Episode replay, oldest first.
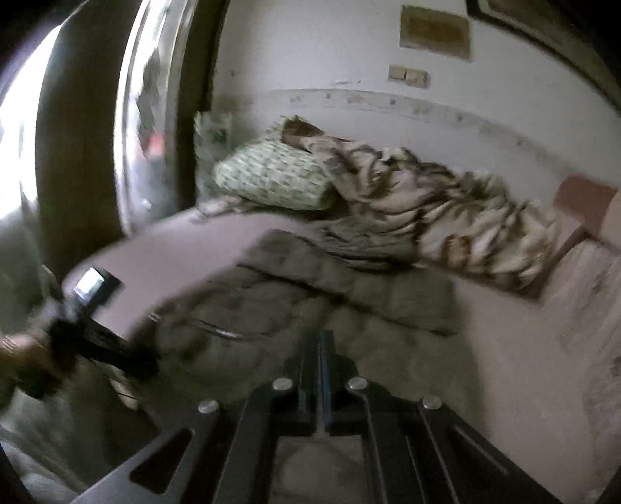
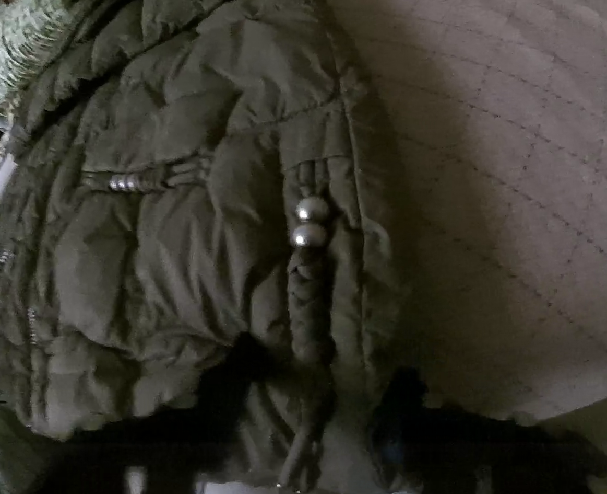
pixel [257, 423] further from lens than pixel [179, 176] No.
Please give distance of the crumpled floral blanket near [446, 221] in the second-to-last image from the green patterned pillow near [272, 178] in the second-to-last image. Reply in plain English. Roughly 606 mm in a straight line.
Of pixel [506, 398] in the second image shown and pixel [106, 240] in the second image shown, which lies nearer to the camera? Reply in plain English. Should be pixel [506, 398] in the second image shown.
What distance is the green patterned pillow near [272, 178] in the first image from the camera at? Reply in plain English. Approximately 773 mm.
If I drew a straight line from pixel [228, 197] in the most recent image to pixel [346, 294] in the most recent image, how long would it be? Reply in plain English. My estimate is 58 mm.
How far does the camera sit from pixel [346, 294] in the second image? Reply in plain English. About 96 mm.
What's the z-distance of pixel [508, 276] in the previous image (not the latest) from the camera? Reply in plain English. Estimated at 573 mm.
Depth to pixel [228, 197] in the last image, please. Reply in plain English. 118 mm.
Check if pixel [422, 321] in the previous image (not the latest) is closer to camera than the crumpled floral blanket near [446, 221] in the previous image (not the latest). Yes.
